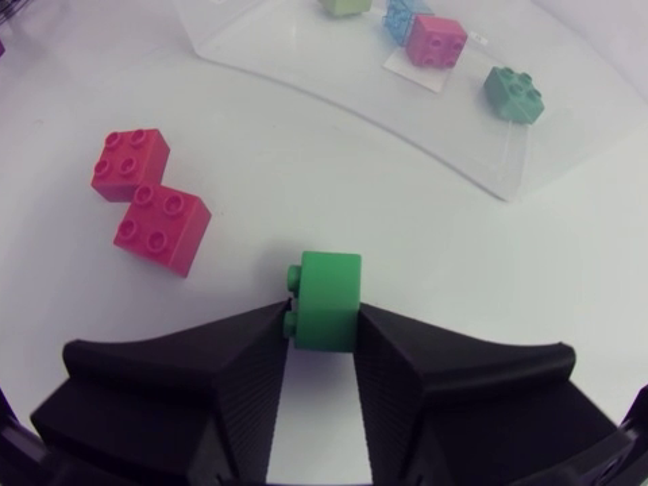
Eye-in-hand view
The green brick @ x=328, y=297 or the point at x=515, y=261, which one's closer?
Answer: The green brick @ x=328, y=297.
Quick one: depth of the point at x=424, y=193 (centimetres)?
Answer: 14.4 centimetres.
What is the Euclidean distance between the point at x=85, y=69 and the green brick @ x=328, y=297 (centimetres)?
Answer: 26.5 centimetres.
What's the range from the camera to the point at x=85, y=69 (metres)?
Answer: 0.166 metres.
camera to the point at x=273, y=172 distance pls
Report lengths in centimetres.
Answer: 14.2 centimetres.
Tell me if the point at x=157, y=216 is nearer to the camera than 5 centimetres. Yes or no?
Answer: No.
